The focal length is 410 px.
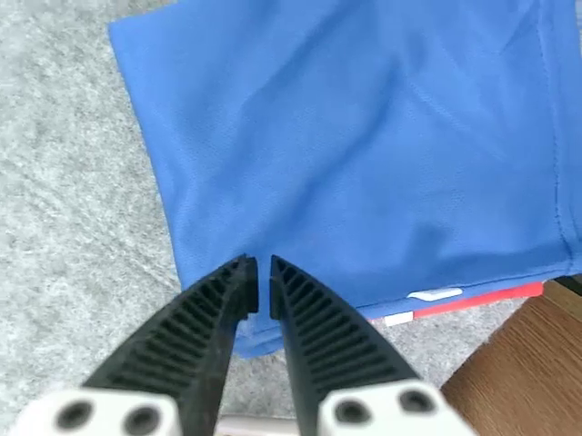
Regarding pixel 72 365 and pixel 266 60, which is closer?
pixel 266 60

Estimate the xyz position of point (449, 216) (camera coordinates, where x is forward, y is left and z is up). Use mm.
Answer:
(177, -70, -2)

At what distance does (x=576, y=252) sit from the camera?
0.173m

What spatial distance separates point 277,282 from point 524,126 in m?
0.121

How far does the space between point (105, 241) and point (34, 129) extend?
0.065 metres

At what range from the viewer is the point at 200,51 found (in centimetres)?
16.8

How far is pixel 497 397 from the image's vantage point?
32.8cm

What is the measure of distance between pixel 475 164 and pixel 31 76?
0.206 meters

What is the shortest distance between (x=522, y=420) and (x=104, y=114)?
34.4cm

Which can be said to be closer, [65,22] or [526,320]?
[65,22]

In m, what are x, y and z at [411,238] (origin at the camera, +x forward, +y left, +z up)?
(0.179, -0.055, -0.012)

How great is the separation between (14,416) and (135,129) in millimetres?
194

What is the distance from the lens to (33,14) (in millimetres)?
189

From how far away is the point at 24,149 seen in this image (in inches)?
8.13

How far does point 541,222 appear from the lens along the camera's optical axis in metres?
0.175

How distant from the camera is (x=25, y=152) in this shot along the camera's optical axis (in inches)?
8.14

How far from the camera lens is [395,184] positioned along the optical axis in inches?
6.88

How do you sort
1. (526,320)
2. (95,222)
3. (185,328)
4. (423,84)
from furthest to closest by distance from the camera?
(526,320) → (95,222) → (423,84) → (185,328)

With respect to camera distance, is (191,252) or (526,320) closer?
(191,252)

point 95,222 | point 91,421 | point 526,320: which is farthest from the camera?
point 526,320

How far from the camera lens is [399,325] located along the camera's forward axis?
0.231m

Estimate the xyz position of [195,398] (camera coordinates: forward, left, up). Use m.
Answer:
(0.082, 0.018, -0.037)

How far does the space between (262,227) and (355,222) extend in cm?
4.0
